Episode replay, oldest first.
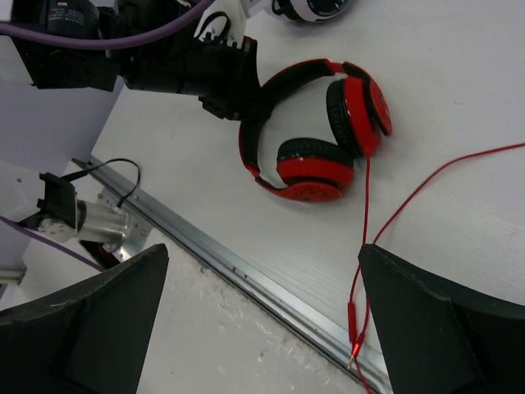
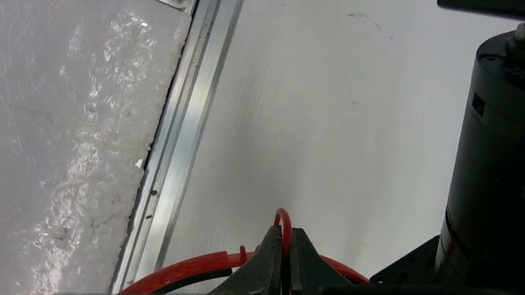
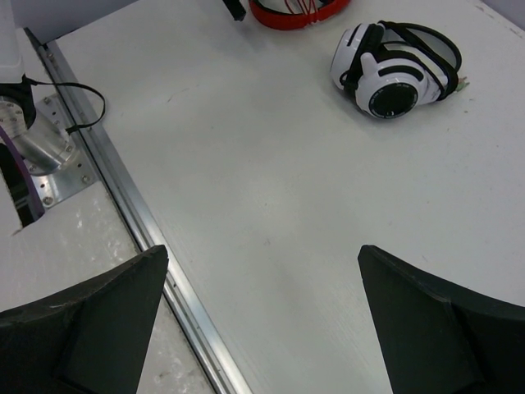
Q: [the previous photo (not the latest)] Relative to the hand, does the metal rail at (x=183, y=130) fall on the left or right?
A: To grasp the metal rail at (x=183, y=130), the jaws have to slide left.
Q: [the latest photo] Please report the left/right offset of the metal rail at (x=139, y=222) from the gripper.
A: The side offset from the fingertips to the metal rail at (x=139, y=222) works out to 17.8 centimeters to the left.
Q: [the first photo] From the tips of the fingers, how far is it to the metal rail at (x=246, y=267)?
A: The metal rail at (x=246, y=267) is located 29.2 centimeters from the end effector's fingertips.
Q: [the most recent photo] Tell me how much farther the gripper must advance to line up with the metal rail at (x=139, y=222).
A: Along the gripper's pointing direction, the metal rail at (x=139, y=222) lies ahead of the fingertips by 20.1 centimeters.
